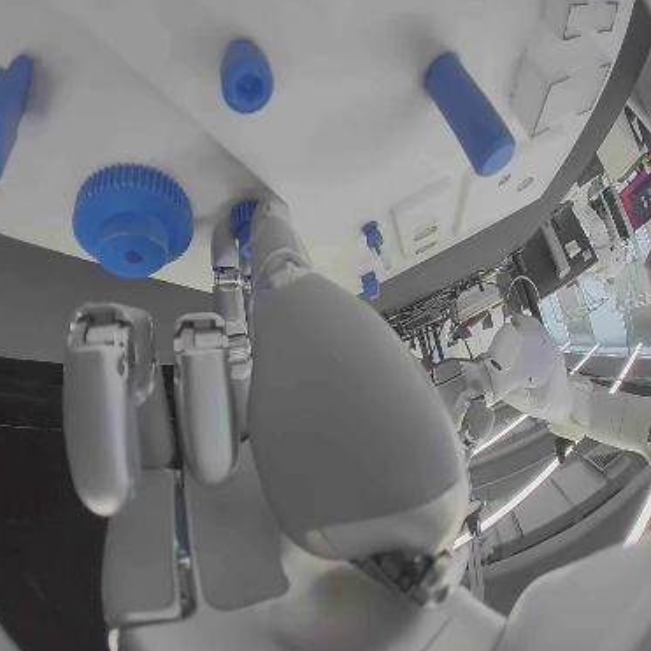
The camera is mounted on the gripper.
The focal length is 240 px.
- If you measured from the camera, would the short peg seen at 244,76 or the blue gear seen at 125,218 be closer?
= short peg
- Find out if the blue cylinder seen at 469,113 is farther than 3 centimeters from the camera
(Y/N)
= Y.
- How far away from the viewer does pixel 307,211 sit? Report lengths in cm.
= 13.8
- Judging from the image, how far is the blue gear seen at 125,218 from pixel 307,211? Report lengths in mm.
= 101
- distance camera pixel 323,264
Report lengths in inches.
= 8.6
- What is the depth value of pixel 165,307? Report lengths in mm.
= 194
